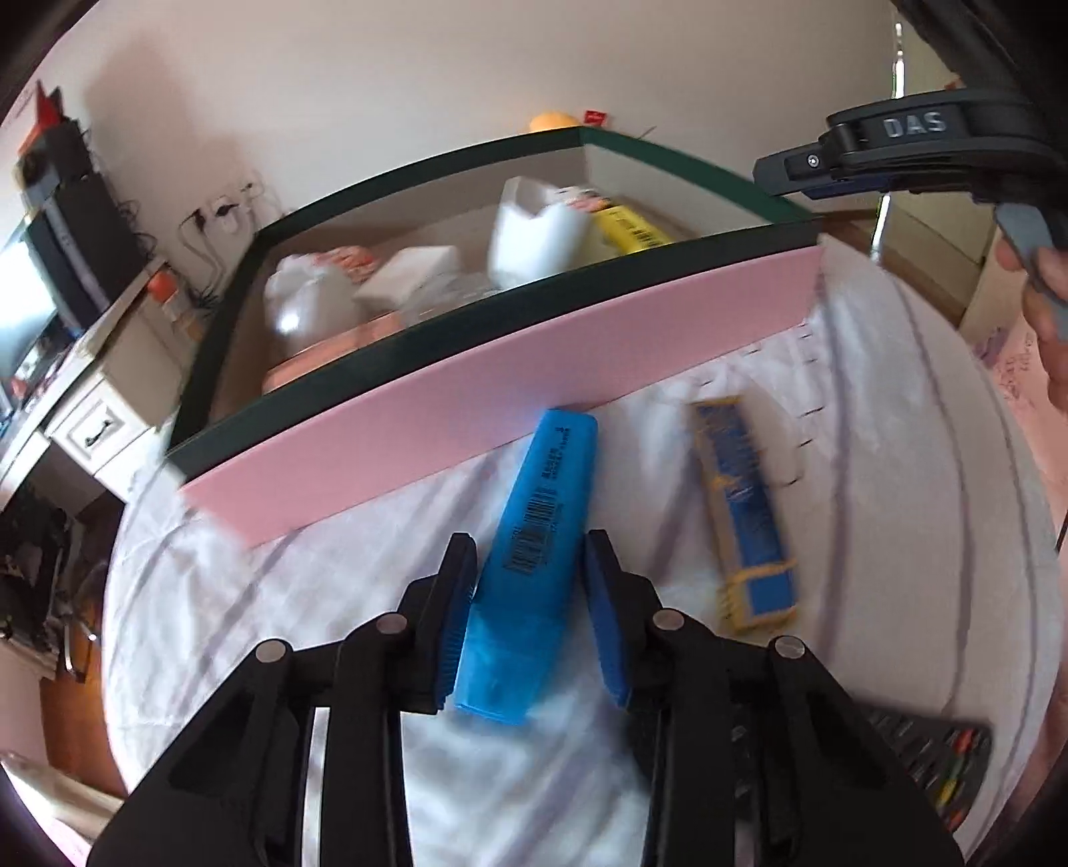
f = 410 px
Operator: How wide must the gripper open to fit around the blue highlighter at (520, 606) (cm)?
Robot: Around 2.4 cm across.
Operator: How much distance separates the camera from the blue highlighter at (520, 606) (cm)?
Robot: That's 9.6 cm.
